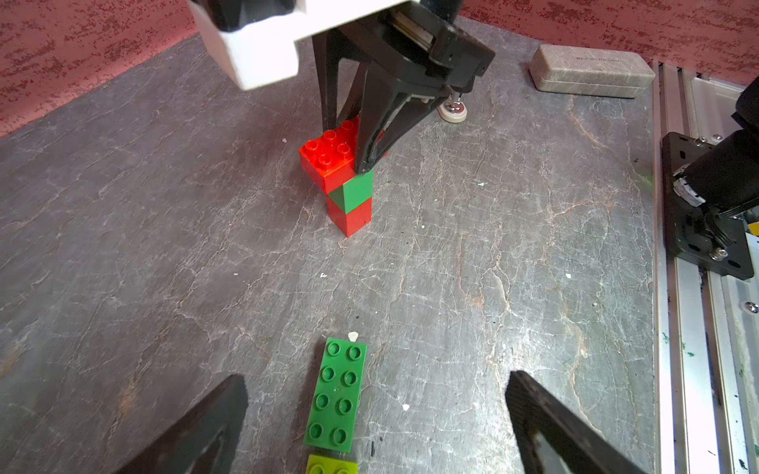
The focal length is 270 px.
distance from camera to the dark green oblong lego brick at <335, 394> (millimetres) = 187
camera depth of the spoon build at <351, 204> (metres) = 0.235
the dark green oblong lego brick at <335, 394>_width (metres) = 0.032
